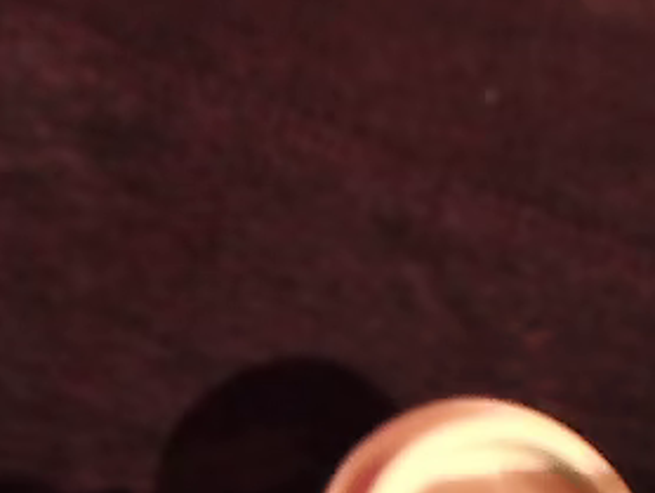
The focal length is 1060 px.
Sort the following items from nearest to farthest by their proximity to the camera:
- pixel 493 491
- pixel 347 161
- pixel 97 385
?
pixel 493 491, pixel 97 385, pixel 347 161

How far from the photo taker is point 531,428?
108mm

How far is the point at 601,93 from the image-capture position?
177 mm

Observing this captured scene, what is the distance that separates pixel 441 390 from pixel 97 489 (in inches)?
1.90

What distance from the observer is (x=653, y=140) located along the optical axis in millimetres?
174

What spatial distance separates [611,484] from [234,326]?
0.06m

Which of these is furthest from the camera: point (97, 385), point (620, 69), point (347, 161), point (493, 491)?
point (620, 69)

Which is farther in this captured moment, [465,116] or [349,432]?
[465,116]

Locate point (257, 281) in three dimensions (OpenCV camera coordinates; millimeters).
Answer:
(-10, 5, 148)

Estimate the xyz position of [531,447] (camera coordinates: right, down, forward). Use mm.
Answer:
(21, 20, 107)

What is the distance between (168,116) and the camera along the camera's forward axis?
0.512 ft

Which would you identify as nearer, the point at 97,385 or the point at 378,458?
the point at 378,458

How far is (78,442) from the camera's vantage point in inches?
5.32

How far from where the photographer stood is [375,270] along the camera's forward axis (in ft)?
0.50

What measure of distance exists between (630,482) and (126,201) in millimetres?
80

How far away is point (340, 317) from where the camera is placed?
14.8 cm

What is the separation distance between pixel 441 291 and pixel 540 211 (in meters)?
0.02

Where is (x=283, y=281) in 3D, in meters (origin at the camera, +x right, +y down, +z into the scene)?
(-0.006, 0.005, 0.149)

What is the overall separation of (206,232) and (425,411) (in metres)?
0.05

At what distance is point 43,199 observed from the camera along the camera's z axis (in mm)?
147

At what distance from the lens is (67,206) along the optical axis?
0.15 m

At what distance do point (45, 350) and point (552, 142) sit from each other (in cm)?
8.4
